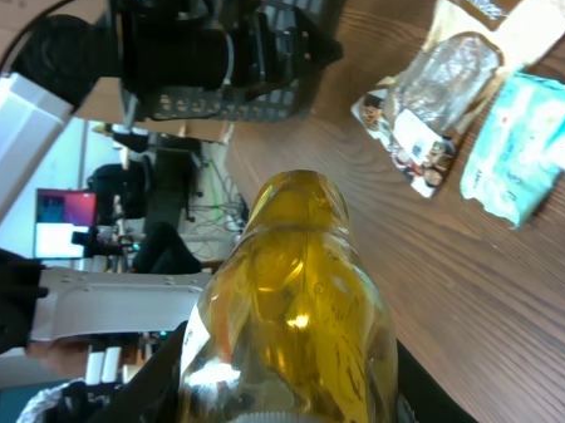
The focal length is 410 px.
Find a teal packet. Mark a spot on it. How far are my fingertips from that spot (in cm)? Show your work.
Where the fingertips would meet: pixel (294, 344), depth ≈ 9.5 cm
Teal packet: pixel (509, 173), depth ≈ 33.3 cm
Ahead = object depth − fingertip depth = 33.3 − 9.5 = 23.8 cm
Right of the fingertips ≈ 17.6 cm
Down from the fingertips ≈ -5.2 cm
Straight-line distance = √(ahead² + right² + down²) = √(23.8² + 17.6² + (-5.2)²) = 30.1 cm
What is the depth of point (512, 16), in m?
0.344
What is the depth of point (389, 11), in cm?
52.6
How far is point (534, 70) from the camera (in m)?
0.351
